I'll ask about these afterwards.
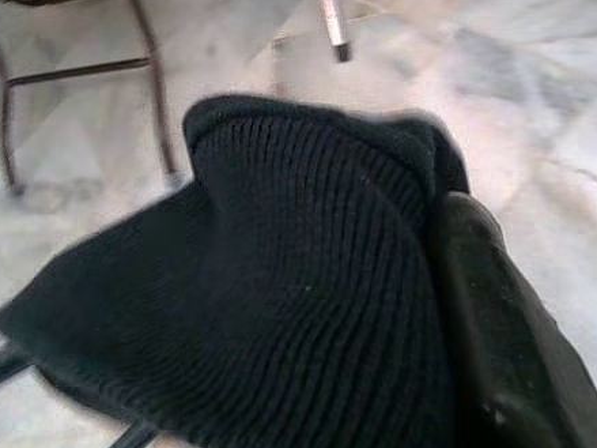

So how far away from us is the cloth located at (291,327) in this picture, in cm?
The camera is separated from the cloth located at (291,327) by 6.3 centimeters.
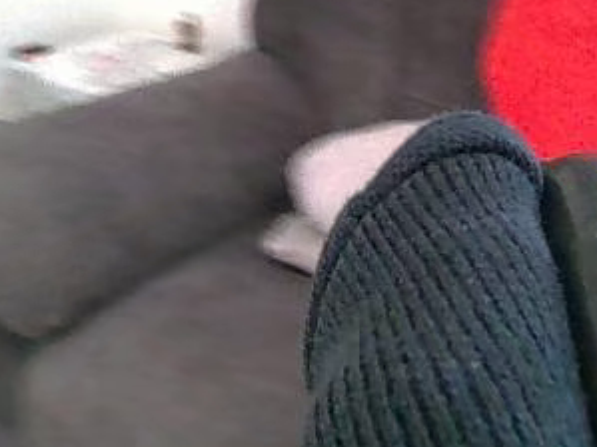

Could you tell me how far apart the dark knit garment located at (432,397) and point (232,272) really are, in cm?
The Euclidean distance from the dark knit garment located at (432,397) to point (232,272) measures 83.0 centimeters.
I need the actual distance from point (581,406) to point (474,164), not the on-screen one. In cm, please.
The vector from point (581,406) to point (474,164) has a length of 2.6 centimeters.
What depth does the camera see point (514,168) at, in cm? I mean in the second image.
The depth of point (514,168) is 7.9 centimeters.
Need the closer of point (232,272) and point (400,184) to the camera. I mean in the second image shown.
Between point (232,272) and point (400,184), the lens is nearest to point (400,184).
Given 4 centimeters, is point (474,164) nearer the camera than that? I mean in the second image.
No.
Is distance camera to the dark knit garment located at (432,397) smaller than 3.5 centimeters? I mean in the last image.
No.
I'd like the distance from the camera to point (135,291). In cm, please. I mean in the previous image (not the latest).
Point (135,291) lies at roughly 8.1 centimeters from the camera.
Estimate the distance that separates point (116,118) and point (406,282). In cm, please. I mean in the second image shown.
Going straight from point (116,118) to point (406,282) covers 88.1 centimeters.
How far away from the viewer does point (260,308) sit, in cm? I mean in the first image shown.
The depth of point (260,308) is 6.7 centimeters.
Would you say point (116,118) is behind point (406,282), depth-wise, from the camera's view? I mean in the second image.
Yes.
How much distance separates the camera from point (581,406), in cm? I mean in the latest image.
The photo places point (581,406) at a depth of 6.0 centimeters.
